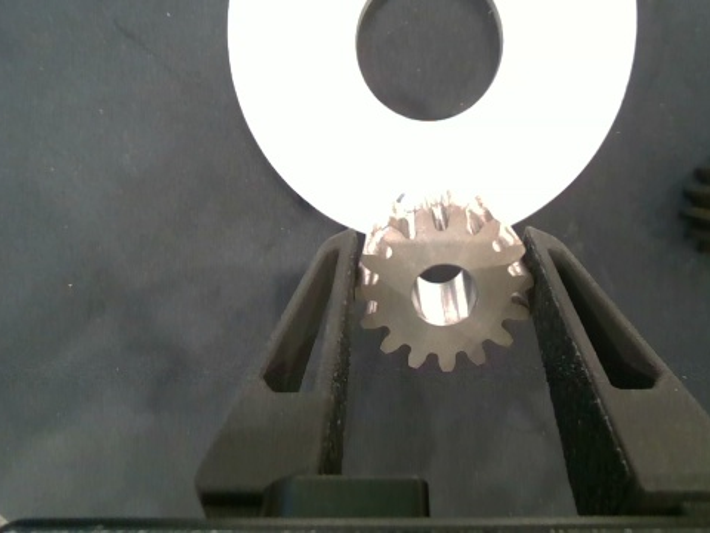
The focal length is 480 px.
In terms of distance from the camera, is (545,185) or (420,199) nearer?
(420,199)

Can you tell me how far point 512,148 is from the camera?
0.545 ft

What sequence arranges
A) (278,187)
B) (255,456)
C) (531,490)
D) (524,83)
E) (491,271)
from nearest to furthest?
(255,456), (491,271), (524,83), (278,187), (531,490)

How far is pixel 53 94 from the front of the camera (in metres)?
0.190

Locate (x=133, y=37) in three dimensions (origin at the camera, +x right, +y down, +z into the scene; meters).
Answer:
(-0.080, -0.083, 0.181)

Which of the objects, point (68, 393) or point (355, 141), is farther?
point (68, 393)

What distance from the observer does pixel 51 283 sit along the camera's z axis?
0.682ft

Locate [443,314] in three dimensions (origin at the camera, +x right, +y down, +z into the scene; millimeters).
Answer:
(21, 11, 113)

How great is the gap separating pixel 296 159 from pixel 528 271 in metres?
0.102

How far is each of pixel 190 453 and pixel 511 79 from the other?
204 mm

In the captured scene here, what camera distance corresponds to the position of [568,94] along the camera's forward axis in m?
0.160

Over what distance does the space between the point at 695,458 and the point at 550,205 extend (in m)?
0.128

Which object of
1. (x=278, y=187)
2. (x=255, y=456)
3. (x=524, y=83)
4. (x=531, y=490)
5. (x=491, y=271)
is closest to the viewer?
(x=255, y=456)

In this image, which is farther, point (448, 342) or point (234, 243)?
point (234, 243)

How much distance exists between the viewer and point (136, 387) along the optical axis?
0.215 m

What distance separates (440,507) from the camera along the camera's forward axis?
213mm

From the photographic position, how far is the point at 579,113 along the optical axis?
0.529 feet

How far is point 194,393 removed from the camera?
0.213 meters

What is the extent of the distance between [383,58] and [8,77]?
14.1 centimetres

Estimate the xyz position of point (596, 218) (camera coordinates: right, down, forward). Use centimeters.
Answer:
(9.2, -1.8, 17.5)

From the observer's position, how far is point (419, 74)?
0.559 ft

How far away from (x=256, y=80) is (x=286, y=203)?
0.147 ft
